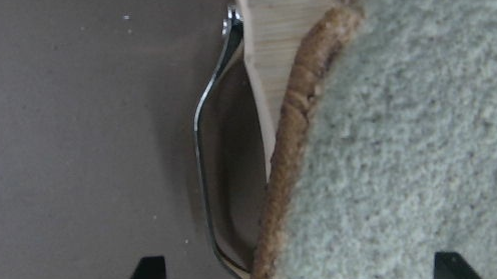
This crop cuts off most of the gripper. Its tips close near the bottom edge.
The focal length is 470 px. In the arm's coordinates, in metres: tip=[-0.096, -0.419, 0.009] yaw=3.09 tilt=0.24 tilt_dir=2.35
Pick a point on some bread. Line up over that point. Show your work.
Bread: pixel (428, 138)
Spot straight below the gripper: (296, 266)
Gap right in the image ≈ 0.037 m
Gap up in the image ≈ 0.049 m
Image right, in the arm's axes = (cos(yaw), sin(yaw)) = (cos(3.09), sin(3.09)) = (-0.999, 0.052)
Image up, in the arm's axes = (-sin(yaw), cos(yaw)) = (-0.052, -0.999)
Move = gap right × image right + gap up × image up = 0.037 × (-0.999, 0.052) + 0.049 × (-0.052, -0.999) = (-0.040, -0.047) m
New position = tip + move = (-0.096, -0.419) + (-0.040, -0.047) = (-0.136, -0.466) m
Length of the move = √((-0.040)² + (-0.047)²) = 0.062 m
Already lined up (within 0.02 m)? 0.062 ≥ 0.02, so no
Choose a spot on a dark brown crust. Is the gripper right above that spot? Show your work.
Dark brown crust: pixel (333, 31)
Spot straight below the gripper: (296, 266)
Gap right in the image ≈ 0.007 m
Gap up in the image ≈ 0.082 m
Image right, in the arm's axes = (cos(yaw), sin(yaw)) = (cos(3.09), sin(3.09)) = (-0.999, 0.052)
Image up, in the arm's axes = (-sin(yaw), cos(yaw)) = (-0.052, -0.999)
Move = gap right × image right + gap up × image up = 0.007 × (-0.999, 0.052) + 0.082 × (-0.052, -0.999) = (-0.011, -0.082) m
New position = tip + move = (-0.096, -0.419) + (-0.011, -0.082) = (-0.107, -0.501) m
Length of the move = √((-0.011)² + (-0.082)²) = 0.083 m
Lined up (within 0.02 m)? 0.083 ≥ 0.02, so no
